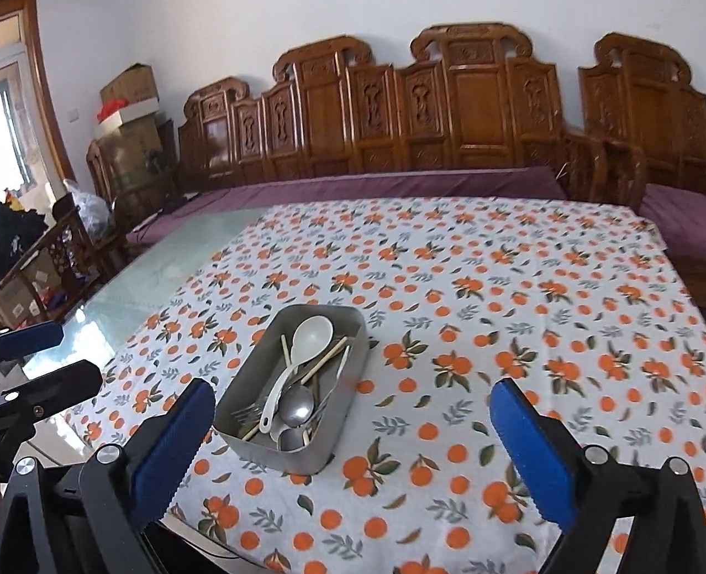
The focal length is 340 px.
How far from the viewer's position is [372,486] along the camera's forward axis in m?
0.282

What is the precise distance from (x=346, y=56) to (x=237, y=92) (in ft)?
2.132

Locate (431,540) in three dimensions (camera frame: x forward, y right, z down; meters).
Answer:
(0.226, 0.067, 0.216)

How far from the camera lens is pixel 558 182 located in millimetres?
1058

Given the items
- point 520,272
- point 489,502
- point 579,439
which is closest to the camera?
point 489,502

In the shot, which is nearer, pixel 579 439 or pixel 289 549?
pixel 289 549

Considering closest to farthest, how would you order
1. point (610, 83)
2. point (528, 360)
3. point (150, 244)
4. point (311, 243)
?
point (528, 360)
point (311, 243)
point (610, 83)
point (150, 244)

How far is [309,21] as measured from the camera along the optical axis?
1269mm

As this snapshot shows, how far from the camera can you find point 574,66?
3.189ft

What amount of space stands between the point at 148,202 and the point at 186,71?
0.865 metres

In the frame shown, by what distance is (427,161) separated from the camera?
4.478ft

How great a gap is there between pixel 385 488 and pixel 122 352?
532 millimetres

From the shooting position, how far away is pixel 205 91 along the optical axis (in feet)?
5.347

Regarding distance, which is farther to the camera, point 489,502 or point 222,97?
point 222,97

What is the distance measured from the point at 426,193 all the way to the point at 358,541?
1092 mm

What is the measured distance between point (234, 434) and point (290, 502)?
4.23 inches

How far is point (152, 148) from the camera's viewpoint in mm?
1616

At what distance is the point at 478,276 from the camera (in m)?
0.522

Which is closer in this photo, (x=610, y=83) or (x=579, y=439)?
(x=579, y=439)

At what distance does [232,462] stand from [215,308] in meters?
0.328

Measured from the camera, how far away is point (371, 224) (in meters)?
0.747

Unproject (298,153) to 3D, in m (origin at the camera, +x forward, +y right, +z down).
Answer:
(1.584, -0.269, -0.661)

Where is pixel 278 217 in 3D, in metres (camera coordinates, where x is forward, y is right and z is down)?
(0.902, -0.204, -0.191)
